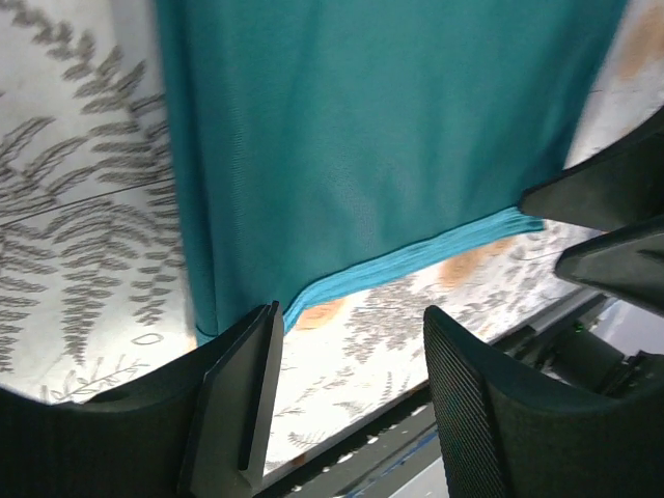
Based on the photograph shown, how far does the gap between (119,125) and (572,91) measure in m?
0.23

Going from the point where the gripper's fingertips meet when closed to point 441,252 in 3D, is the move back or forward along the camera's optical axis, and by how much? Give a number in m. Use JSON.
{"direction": "forward", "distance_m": 0.086}

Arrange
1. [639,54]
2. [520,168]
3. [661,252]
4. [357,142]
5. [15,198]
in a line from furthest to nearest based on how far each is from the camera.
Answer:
[639,54] → [520,168] → [661,252] → [357,142] → [15,198]

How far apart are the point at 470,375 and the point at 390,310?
0.15 meters

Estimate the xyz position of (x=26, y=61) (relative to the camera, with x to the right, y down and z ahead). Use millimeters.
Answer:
(-63, -39, 96)

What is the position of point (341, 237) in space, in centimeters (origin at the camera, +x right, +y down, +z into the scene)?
(0.4, -0.5, 18.3)

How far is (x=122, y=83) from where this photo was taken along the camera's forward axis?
0.355 ft

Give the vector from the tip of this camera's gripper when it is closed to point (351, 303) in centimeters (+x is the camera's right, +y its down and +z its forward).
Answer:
(0.4, 0.6, 6.5)

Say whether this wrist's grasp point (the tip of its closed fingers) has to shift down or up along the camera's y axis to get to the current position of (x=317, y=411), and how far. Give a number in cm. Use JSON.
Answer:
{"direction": "down", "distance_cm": 7.0}

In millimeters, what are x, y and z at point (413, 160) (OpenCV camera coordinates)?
(35, -37, 187)

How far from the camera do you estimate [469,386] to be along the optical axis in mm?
86

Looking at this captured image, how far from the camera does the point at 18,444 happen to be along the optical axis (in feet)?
0.14

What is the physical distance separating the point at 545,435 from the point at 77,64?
4.51 inches

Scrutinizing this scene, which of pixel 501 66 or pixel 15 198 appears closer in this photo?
pixel 15 198

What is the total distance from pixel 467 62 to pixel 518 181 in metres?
0.09

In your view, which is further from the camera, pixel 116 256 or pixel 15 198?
pixel 116 256

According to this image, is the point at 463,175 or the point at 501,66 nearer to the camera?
the point at 501,66

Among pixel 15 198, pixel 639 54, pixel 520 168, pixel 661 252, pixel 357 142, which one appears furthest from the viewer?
pixel 639 54

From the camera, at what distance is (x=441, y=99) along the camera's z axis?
17.8 cm

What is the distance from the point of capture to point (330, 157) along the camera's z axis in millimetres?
158

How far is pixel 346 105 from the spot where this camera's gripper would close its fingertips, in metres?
0.07

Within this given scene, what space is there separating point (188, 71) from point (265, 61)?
0.070ft

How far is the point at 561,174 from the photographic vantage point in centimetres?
23.7

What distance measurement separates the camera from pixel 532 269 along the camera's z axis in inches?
13.59

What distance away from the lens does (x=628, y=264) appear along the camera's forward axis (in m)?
0.19

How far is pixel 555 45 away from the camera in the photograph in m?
0.21

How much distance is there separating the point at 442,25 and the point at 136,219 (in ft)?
0.40
